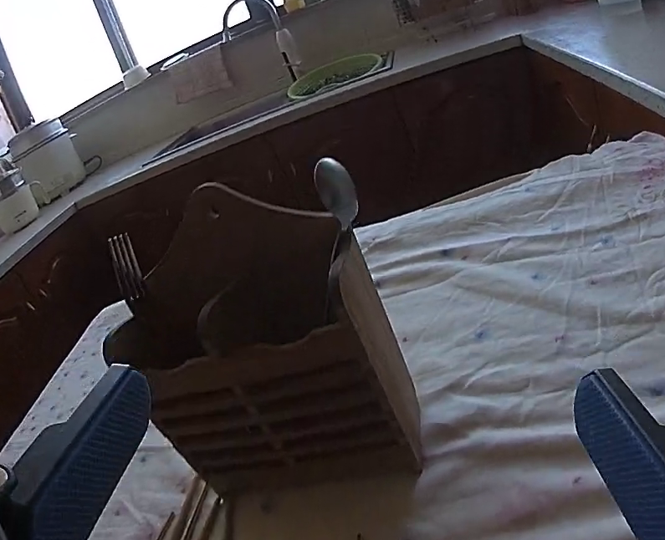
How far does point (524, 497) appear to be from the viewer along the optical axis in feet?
0.784

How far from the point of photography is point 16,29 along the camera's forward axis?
1.934 m

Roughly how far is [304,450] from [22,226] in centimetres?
160.7

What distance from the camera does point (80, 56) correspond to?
1983 millimetres

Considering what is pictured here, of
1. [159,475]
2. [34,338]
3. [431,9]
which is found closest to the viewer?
[159,475]

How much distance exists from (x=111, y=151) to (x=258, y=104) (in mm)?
732

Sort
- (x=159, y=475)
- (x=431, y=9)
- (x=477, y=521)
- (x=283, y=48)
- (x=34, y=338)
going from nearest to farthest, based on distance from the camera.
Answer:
(x=477, y=521) → (x=159, y=475) → (x=34, y=338) → (x=431, y=9) → (x=283, y=48)

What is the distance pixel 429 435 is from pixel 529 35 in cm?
105.8

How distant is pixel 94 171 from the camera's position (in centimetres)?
193.4

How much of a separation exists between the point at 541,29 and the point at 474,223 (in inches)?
32.28

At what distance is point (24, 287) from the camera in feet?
4.064

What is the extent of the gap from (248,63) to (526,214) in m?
1.512

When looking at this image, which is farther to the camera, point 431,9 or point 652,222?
point 431,9

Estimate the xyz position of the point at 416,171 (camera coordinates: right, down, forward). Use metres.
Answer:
(0.221, -0.256, 1.323)

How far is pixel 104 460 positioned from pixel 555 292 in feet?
1.141

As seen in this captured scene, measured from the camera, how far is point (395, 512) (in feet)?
0.875

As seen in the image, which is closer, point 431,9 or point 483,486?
point 483,486

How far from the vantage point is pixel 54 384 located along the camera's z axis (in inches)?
22.18

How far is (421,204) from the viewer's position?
136.6 centimetres

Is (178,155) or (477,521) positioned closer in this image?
(477,521)

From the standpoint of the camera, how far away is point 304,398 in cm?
26.2

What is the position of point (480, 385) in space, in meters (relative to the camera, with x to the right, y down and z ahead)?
(0.095, 0.077, 0.322)

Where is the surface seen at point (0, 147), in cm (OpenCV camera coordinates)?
(-154.7, -52.3, 198.0)
